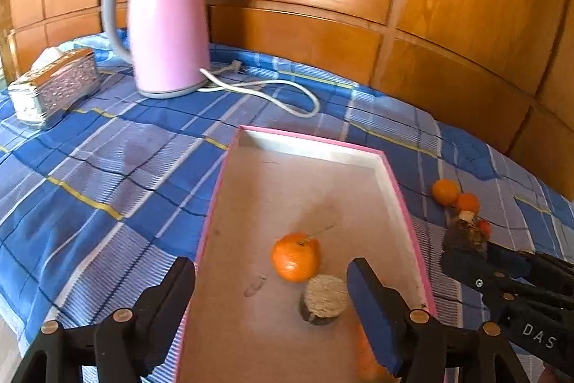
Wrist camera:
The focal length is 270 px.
Rotating the picture 90 degrees counterclockwise, which would sit farther left, the pink kettle or the orange located at column 295, row 252?
[A] the orange
[B] the pink kettle
[B]

With only the camera's flash as light, would the pink kettle receive more flash light than the orange located at column 295, row 252?
[A] yes
[B] no
[B]

Lowering the maximum range of a depth filter until one of the orange located at column 295, row 252 or the pink kettle is dropped, which goes first?
[A] the pink kettle
[B] the orange
[A]

In a mirrored copy of this image, which would be further left, the orange located at column 295, row 252 or the pink kettle?
[A] the pink kettle
[B] the orange
[B]

From the camera's view, can you rule out the orange located at column 295, row 252 being to the left of the pink kettle?
[A] no
[B] yes
[B]

